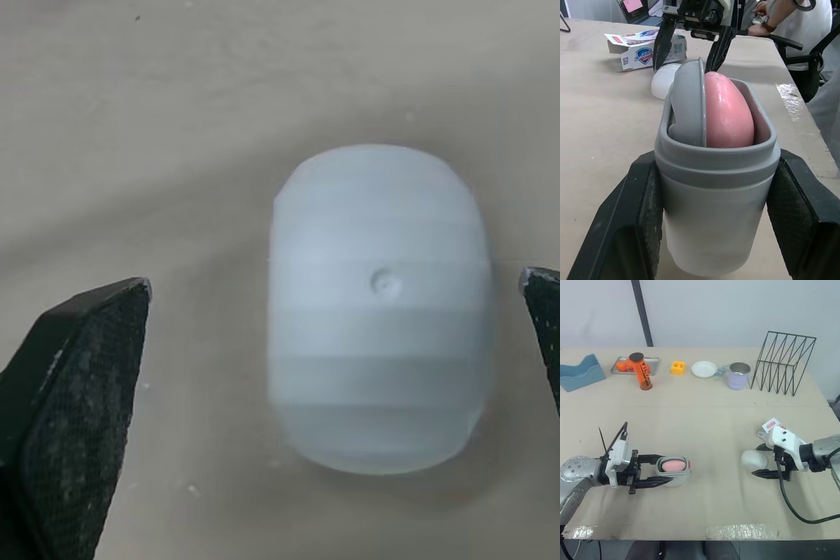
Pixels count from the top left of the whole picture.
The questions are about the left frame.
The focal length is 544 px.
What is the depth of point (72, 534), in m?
0.065
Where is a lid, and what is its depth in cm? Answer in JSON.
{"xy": [384, 305], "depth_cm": 8.6}
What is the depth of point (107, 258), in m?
0.116
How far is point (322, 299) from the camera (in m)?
0.088
